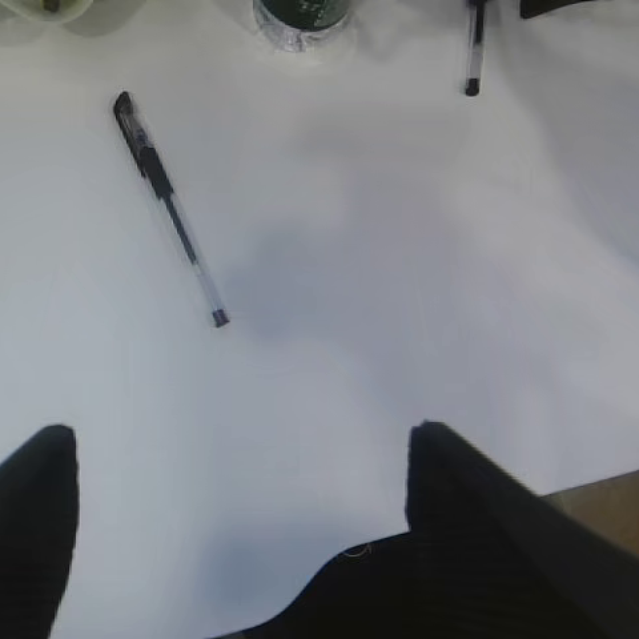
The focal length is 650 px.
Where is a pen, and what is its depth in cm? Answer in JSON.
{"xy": [135, 136], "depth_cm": 38.6}
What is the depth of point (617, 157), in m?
0.44
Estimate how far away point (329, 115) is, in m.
0.41
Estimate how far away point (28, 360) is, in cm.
35.3
